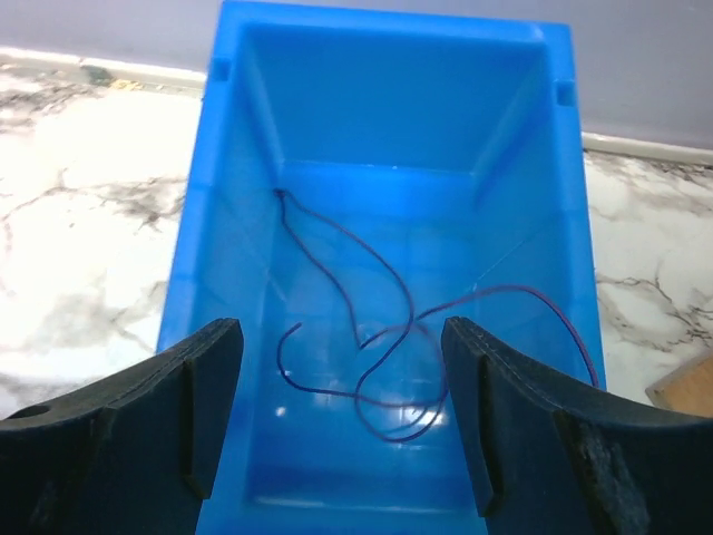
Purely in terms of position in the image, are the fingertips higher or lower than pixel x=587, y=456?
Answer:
Higher
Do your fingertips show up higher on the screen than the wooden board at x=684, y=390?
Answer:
Yes
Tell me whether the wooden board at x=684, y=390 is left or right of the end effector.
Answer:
Right
